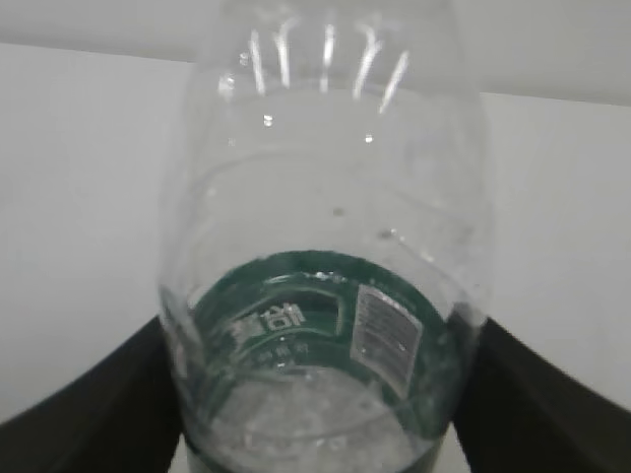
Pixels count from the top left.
**Question:** State how much farther from the camera the surface at (132, 126) is than the surface at (512, 343). (in cm) Reply in plain English.
**Answer:** With the surface at (512, 343) set to zero depth, the surface at (132, 126) sits at 23.8 cm.

**Question:** Which one is less deep in the scene, the surface at (150, 28) or the bottle at (327, 195)? Reply in plain English.
**Answer:** For the surface at (150, 28) versus the bottle at (327, 195), closer to the camera is the bottle at (327, 195).

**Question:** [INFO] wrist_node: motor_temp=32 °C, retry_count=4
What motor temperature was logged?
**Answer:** The logged motor temperature was 32 °C.

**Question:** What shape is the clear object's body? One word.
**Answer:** Cylindrical

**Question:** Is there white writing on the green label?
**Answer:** Yes, there is.

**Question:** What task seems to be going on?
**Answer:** The gripper seems to be grasping or holding a bottle.

